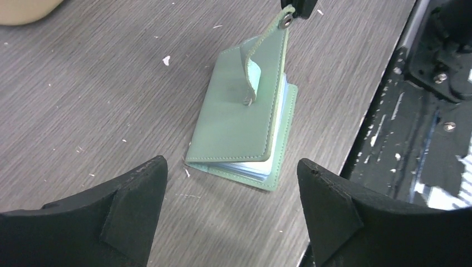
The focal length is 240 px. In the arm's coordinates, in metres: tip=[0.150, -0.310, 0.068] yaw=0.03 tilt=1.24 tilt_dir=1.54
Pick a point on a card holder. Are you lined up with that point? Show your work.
Card holder: pixel (236, 125)
Where the gripper would land if it went straight down: (222, 178)
Offset right in the picture ≈ 0.005 m
Offset up in the picture ≈ 0.028 m
Picture right, in the arm's axes = (cos(yaw), sin(yaw)) = (cos(0.03), sin(0.03)) = (1.000, 0.030)
Picture up, in the arm's axes = (-sin(yaw), cos(yaw)) = (-0.030, 1.000)
Move = offset right × picture right + offset up × picture up = 0.005 × (1.000, 0.030) + 0.028 × (-0.030, 1.000) = (0.004, 0.028) m
Target = tip + move = (0.150, -0.310) + (0.004, 0.028) = (0.154, -0.282) m
Length of the move = √(0.004² + 0.028²) = 0.028 m
Lined up (within 0.02 m)? 0.028 ≥ 0.02, so no
